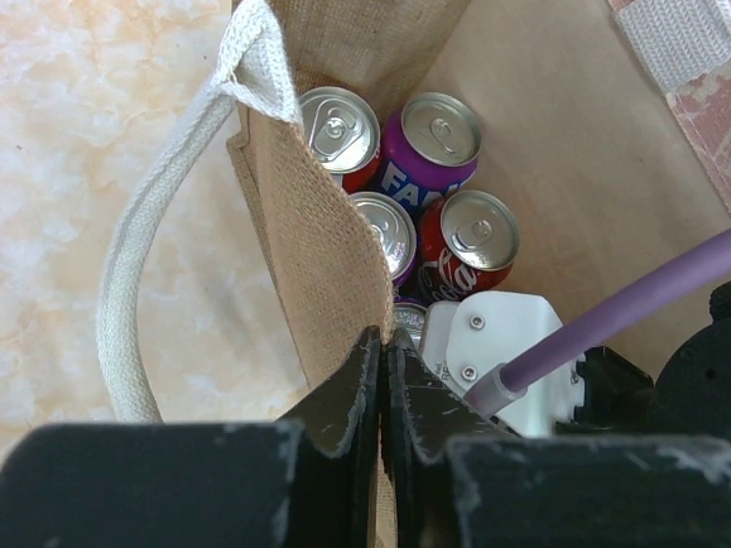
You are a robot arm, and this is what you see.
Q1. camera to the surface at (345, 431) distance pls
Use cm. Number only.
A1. 7.5

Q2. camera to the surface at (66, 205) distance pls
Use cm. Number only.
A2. 34.6

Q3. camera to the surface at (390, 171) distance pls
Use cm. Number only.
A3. 29.6

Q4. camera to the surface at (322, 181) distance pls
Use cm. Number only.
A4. 13.3

